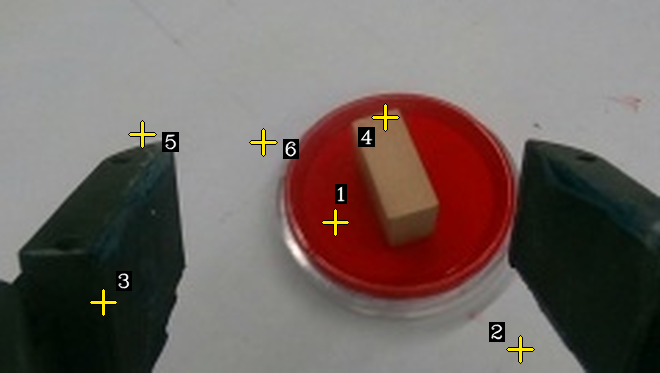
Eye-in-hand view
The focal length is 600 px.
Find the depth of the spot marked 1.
About 0.20 m from the camera.

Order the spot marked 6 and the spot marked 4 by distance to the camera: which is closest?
Looks like the spot marked 4.

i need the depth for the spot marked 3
Around 0.08 m.

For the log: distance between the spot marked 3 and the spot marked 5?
Roughly 0.17 m.

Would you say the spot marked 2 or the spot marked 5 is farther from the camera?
My answer is the spot marked 5.

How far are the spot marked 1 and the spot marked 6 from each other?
Best guess: 0.05 m.

